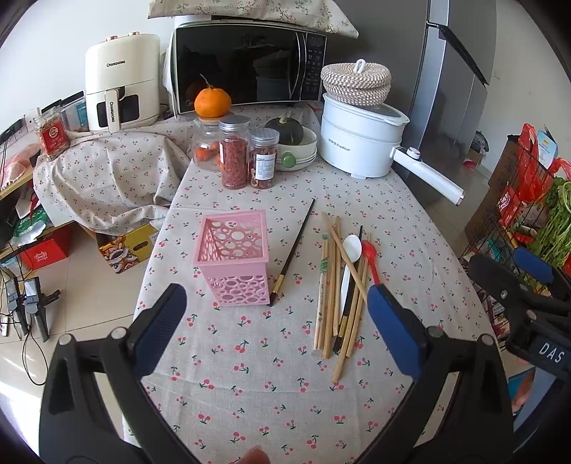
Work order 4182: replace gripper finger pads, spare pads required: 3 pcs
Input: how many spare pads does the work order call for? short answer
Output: 3 pcs
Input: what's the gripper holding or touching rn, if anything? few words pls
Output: Nothing
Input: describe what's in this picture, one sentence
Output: Open black gripper fingers reach over a speckled tabletop with a pink basket, a group of sticks and spoons, jars and a white pot, with a microwave behind.
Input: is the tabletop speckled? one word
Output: Yes
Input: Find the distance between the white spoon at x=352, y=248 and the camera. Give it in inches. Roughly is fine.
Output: 14in
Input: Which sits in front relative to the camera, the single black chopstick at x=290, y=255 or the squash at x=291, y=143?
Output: the single black chopstick
